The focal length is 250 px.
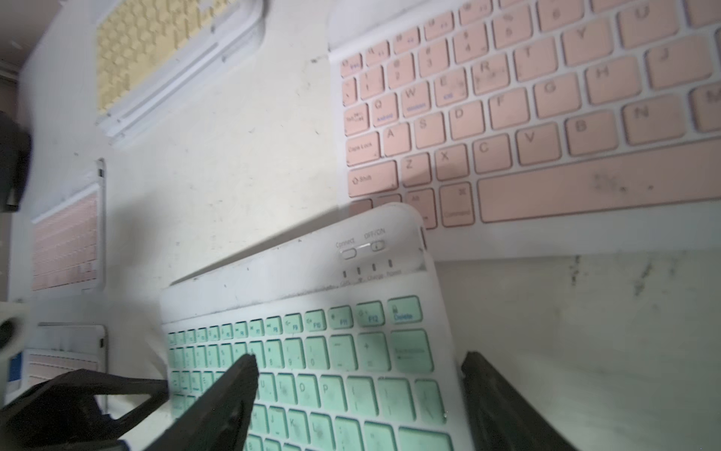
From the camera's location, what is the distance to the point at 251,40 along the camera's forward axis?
0.196m

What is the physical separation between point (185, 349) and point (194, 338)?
0.062 feet

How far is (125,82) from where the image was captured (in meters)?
0.257

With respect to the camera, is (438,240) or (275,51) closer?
(438,240)

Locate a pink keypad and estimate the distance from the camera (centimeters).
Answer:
(546, 117), 11.4 centimeters

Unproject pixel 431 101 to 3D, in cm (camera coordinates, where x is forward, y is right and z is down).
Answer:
(13.8, 4.0, -6.1)

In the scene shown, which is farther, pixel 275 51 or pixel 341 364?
pixel 275 51

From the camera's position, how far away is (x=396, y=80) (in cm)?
14.7

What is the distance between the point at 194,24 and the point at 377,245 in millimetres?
241

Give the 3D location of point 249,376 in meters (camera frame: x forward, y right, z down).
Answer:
(0.090, -0.039, 0.051)

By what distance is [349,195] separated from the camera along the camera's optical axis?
0.507 ft

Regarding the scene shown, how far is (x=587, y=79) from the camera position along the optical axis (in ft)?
0.353

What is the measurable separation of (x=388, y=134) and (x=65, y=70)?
551 mm

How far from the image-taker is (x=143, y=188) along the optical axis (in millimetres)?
268

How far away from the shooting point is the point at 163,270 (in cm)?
24.3

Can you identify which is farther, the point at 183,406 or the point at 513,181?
the point at 183,406

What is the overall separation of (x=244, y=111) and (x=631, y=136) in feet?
0.751

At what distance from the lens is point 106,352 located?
283mm
